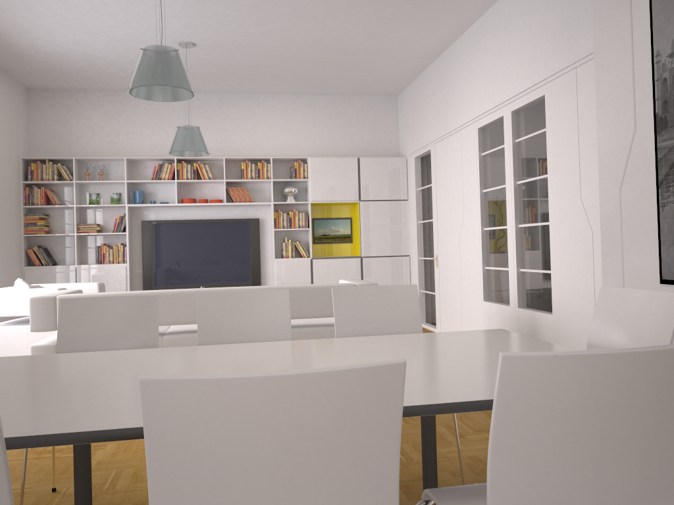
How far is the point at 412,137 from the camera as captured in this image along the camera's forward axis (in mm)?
8455

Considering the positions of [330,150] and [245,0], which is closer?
[245,0]

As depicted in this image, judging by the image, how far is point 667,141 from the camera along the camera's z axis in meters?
3.27

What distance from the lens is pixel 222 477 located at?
1051 mm

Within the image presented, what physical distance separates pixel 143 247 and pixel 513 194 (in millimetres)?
5233

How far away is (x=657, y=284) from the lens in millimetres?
3400

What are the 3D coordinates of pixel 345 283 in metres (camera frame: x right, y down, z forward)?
(0.07, 0.35, 4.69)

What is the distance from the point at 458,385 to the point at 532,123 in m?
4.01

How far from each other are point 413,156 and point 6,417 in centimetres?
734

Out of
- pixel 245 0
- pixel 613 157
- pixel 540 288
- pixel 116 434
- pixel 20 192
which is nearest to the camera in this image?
pixel 116 434

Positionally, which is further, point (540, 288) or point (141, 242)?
point (141, 242)

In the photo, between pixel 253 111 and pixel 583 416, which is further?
pixel 253 111

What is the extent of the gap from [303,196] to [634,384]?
774 cm

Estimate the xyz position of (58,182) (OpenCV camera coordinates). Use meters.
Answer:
(-3.77, -0.78, 7.88)

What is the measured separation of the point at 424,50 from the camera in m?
7.04

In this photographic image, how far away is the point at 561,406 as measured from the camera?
3.74ft

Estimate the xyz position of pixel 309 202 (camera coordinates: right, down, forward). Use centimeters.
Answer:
(-40, -55, 847)

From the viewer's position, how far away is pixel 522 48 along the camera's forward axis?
5.23m

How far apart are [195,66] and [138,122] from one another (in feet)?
5.20

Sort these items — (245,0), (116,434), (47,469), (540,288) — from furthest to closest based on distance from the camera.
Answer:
(245,0), (540,288), (47,469), (116,434)

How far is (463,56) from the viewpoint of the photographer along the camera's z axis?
6.53 m

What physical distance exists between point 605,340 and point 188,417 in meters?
1.99

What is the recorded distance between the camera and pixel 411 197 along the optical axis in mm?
8502
